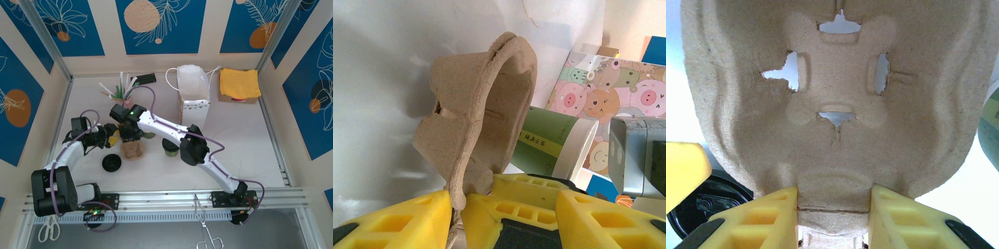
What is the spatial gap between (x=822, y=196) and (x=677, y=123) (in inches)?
6.50

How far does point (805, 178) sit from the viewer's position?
0.085m

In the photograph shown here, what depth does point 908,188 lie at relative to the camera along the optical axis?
0.084 meters

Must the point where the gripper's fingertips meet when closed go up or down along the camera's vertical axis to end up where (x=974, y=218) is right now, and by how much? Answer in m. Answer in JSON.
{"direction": "down", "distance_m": 0.033}

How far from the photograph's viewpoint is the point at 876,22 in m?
0.093

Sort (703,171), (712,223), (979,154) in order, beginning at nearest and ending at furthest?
(712,223), (703,171), (979,154)

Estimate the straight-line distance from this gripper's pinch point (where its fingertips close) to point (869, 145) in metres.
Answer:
0.029

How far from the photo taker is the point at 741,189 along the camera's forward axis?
6.21 inches

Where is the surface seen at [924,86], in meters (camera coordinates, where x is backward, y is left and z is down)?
(-0.080, -0.037, -0.015)

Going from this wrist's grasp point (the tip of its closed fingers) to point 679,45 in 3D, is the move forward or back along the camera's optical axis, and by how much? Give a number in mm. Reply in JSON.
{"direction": "forward", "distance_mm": 60}

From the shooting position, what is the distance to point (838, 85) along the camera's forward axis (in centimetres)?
10.9

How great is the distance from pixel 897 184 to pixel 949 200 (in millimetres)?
85

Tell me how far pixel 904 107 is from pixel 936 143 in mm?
21

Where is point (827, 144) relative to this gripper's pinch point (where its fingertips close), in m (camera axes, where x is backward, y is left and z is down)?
(-0.001, 0.003, -0.024)

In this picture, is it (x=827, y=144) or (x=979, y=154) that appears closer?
(x=827, y=144)

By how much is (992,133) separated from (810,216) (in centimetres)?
9.2

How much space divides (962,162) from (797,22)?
0.094 meters

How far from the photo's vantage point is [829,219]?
0.085 m

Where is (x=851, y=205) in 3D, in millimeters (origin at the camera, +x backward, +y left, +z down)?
(-86, -8, 34)

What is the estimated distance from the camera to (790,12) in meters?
0.091

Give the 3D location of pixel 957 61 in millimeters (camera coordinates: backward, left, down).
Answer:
(-69, -43, -22)

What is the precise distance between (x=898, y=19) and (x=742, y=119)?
3.08 inches

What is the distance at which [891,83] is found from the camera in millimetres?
98

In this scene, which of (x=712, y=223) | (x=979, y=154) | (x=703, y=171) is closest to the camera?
(x=712, y=223)

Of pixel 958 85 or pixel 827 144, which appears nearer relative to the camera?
pixel 958 85

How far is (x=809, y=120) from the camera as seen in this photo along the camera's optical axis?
10.3 centimetres
